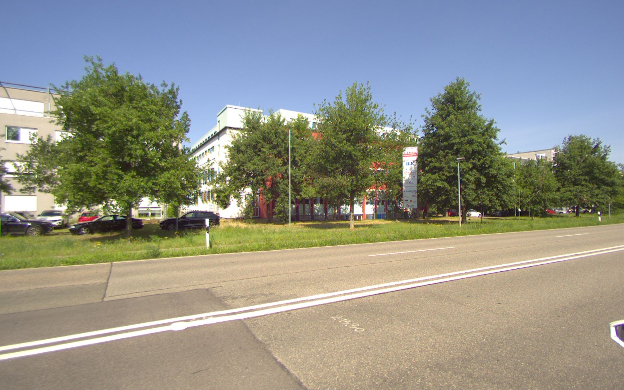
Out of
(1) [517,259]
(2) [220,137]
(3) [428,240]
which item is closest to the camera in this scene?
(1) [517,259]

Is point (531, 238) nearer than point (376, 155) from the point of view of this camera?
Yes

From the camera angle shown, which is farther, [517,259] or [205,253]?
[205,253]

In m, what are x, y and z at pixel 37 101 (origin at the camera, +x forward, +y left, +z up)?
(33.97, 29.42, 9.75)

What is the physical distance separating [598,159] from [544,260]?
2029 inches

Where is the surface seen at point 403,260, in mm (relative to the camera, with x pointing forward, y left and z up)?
(8051, -2245, -1518)

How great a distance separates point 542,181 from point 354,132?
30.6 m

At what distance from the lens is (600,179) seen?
46.4 metres

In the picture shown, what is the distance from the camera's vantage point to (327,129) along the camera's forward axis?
22.3m

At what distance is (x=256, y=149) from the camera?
33.5m

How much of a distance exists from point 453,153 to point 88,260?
94.8ft

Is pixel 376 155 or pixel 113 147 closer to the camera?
pixel 113 147

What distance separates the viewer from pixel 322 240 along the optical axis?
41.9ft

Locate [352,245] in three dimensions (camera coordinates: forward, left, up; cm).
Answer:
(1152, -137, -166)

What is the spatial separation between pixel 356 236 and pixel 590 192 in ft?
158

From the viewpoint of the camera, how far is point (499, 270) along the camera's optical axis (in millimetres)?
6643

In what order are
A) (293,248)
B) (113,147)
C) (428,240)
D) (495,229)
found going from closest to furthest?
(293,248), (428,240), (113,147), (495,229)

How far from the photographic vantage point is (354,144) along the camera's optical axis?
22.5 m

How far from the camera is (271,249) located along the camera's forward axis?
422 inches

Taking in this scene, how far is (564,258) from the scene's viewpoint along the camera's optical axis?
8.11 meters

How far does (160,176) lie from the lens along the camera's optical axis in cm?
1600

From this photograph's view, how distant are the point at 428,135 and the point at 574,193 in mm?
28177

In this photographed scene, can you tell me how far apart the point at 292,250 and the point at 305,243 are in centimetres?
201
